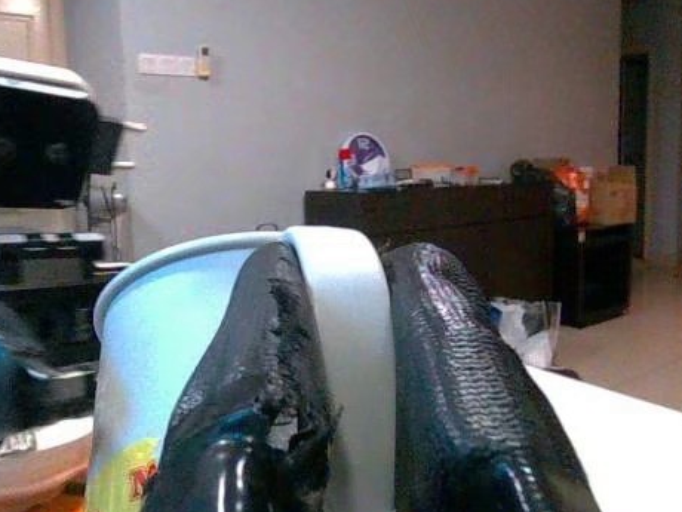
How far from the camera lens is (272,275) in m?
0.080

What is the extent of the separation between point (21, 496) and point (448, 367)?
45.4cm

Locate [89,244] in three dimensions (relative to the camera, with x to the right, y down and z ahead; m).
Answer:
(-0.085, -0.004, 0.198)

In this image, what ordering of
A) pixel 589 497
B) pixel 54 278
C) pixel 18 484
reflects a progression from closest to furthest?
pixel 589 497 → pixel 54 278 → pixel 18 484

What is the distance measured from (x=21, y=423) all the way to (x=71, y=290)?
3.09 inches

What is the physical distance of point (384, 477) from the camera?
3.10 inches

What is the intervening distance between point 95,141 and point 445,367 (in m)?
0.175

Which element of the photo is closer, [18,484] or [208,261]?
[208,261]

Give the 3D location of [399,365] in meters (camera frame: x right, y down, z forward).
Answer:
(0.007, 0.014, 0.077)

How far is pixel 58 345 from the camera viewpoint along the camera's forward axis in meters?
0.185

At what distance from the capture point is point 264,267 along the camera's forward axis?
0.082 m

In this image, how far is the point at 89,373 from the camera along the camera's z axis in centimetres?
12.7

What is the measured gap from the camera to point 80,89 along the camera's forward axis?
19.9cm

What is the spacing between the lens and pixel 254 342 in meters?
0.069

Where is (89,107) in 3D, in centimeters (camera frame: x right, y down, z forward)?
(-8.7, -5.1, 19.7)

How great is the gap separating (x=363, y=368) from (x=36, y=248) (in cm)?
15.0

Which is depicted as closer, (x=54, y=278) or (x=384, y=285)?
(x=384, y=285)

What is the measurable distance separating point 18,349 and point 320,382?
8.1cm

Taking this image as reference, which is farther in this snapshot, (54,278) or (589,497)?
(54,278)

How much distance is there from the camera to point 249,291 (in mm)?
79

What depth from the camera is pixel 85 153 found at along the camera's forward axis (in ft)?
0.659

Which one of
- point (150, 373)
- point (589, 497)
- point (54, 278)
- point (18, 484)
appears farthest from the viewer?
point (18, 484)
